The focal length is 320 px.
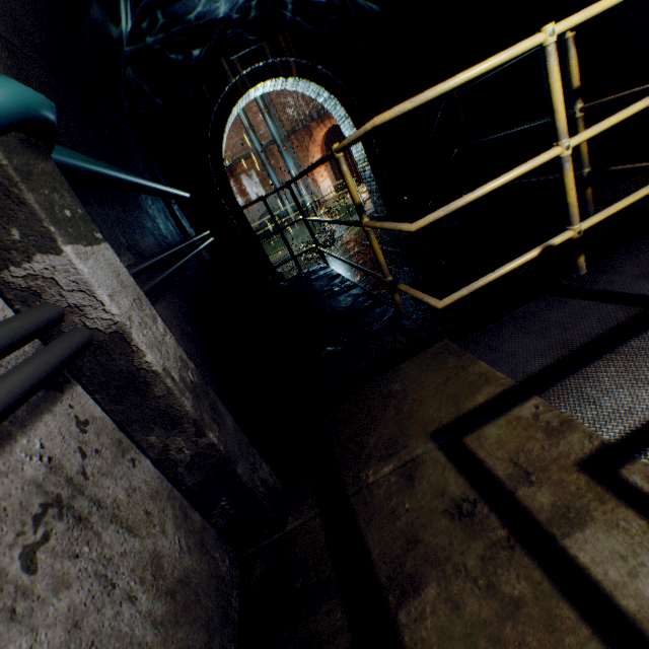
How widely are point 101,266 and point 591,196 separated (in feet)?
11.0

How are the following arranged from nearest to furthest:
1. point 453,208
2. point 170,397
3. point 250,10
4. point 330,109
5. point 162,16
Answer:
point 170,397, point 453,208, point 162,16, point 250,10, point 330,109

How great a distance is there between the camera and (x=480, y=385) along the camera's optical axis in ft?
5.03

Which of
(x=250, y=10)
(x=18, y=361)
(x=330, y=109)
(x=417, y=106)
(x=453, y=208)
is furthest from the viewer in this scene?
(x=330, y=109)

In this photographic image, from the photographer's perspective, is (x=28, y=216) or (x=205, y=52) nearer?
(x=28, y=216)

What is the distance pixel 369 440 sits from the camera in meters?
1.55

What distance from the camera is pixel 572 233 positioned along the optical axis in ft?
6.02

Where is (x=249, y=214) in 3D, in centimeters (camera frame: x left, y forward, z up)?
(489, 2130, 722)

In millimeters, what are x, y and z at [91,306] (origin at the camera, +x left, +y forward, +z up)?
(656, 915, 50)

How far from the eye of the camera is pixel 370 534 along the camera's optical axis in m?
1.17

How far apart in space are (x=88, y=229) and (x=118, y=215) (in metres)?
1.09

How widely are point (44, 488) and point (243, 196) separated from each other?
22.4 meters

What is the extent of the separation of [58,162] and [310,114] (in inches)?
834

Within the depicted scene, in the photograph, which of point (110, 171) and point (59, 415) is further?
point (110, 171)

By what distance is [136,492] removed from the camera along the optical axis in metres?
0.98

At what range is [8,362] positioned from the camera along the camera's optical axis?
0.79 metres

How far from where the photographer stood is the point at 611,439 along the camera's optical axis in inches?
43.2

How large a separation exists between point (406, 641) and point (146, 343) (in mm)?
1126

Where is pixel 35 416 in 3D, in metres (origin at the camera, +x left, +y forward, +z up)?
(0.70, 0.79, -0.22)

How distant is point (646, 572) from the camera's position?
2.61 feet

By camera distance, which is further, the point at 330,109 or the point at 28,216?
the point at 330,109

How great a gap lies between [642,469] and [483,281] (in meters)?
1.07

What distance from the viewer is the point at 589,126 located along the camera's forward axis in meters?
3.67
